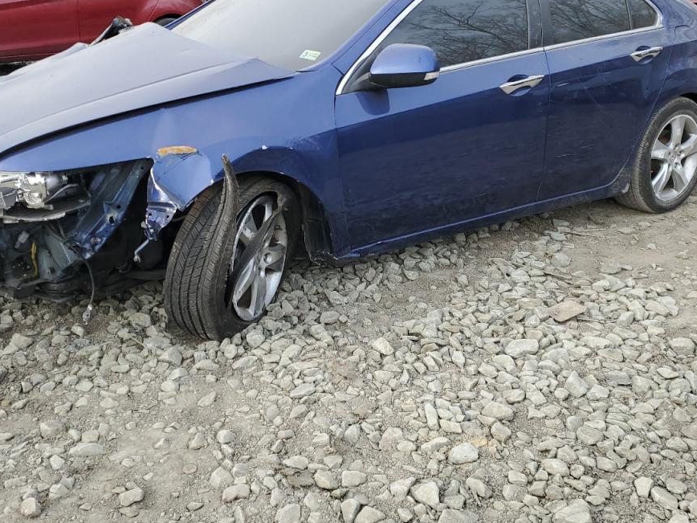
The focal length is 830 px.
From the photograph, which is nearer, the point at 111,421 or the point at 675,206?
the point at 111,421

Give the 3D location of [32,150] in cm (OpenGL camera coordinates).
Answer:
(-121, 42, -313)

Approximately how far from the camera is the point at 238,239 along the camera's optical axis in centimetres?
354

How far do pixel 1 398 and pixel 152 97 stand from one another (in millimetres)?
1330

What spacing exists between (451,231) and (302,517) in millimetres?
1971

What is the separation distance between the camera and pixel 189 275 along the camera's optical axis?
3359 mm

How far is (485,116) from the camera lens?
407cm

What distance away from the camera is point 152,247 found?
347 centimetres

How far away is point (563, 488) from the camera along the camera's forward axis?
2.83 meters

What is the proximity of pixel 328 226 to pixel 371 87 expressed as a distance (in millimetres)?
655

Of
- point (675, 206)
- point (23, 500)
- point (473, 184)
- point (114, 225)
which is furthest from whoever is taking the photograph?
point (675, 206)

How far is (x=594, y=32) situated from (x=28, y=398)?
135 inches

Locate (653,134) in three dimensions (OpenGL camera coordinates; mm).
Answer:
(1797, 751, -4941)

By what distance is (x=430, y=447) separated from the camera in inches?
118

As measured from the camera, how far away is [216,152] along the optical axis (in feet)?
10.8

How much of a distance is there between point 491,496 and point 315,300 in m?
1.52

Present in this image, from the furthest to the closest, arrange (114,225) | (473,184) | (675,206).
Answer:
(675,206)
(473,184)
(114,225)

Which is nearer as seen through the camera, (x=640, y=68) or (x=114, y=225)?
(x=114, y=225)

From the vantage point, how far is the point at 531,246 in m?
4.74

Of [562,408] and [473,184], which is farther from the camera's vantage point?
[473,184]

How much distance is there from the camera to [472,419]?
3.18m

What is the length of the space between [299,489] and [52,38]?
7675 mm

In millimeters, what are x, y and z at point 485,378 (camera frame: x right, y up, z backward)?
(557, -476, -3447)
